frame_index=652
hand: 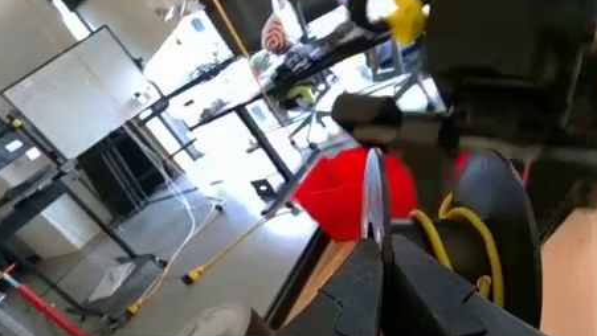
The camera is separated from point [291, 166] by 3.50 m.
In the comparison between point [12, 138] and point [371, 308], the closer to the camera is point [371, 308].
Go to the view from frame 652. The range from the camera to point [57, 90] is 3.83 m.
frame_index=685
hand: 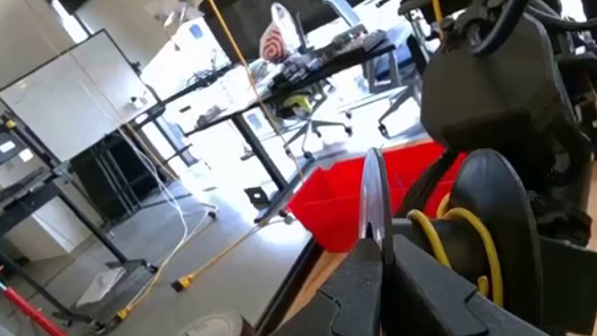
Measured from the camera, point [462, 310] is 0.06 m away.
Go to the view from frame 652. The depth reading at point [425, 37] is 0.18 m.
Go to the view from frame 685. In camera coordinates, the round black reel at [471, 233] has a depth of 0.14 m.
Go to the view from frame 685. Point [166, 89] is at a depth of 4.18 m.
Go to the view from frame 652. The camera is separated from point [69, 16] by 4.30 m.
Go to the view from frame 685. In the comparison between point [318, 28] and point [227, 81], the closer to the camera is point [227, 81].
